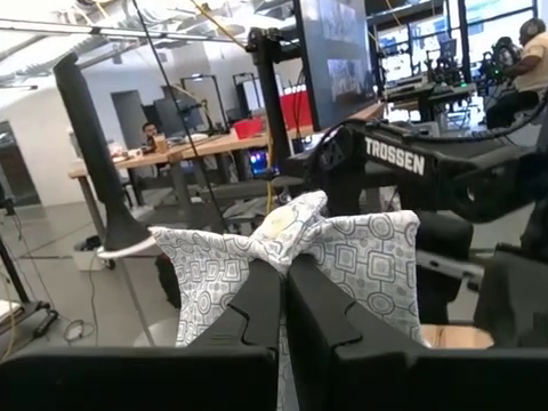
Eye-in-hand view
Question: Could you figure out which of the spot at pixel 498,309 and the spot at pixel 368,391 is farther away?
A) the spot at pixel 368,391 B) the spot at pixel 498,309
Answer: B) the spot at pixel 498,309

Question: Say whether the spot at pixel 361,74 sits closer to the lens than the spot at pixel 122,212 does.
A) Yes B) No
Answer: A) Yes

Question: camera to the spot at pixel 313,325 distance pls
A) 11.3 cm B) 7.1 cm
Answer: B) 7.1 cm

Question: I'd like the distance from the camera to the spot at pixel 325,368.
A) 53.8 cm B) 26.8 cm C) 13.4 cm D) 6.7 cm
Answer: D) 6.7 cm

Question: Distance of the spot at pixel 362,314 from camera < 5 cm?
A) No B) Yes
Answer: A) No

